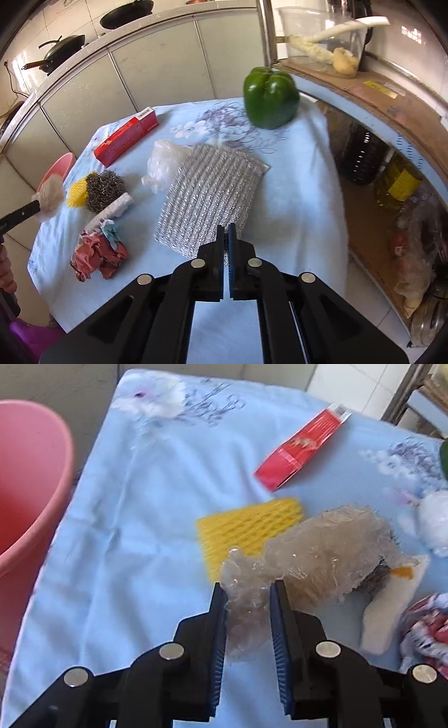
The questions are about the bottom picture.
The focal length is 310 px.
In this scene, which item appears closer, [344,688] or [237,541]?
[344,688]

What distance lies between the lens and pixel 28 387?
1.547 ft

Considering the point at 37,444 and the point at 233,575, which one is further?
the point at 37,444

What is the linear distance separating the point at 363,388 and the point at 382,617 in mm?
993

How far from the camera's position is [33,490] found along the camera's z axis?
0.326 m

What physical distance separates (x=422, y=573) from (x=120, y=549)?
0.730ft

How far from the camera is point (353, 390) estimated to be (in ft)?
3.077

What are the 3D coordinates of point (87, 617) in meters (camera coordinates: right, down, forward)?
(-0.079, 0.042, 0.168)

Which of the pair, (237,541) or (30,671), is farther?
(237,541)

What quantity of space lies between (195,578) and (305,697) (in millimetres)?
140

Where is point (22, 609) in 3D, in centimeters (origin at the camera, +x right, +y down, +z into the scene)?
(-16.3, 5.5, 21.4)

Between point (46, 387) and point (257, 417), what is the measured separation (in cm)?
47.4

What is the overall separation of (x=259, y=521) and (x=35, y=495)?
28.6 cm

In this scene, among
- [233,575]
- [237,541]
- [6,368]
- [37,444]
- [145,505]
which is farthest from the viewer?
[6,368]

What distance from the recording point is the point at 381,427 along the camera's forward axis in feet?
1.149

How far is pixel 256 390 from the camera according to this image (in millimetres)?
329

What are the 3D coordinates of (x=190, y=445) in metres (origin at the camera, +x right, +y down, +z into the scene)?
(-0.031, -0.088, 0.270)

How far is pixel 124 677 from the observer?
0.242ft

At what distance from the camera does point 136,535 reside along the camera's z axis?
20.9 cm

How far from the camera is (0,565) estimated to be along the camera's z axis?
0.162 m

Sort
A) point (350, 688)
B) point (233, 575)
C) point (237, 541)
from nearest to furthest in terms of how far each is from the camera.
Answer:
point (350, 688)
point (233, 575)
point (237, 541)

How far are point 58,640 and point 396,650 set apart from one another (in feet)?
0.724

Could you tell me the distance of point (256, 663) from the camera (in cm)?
17.8
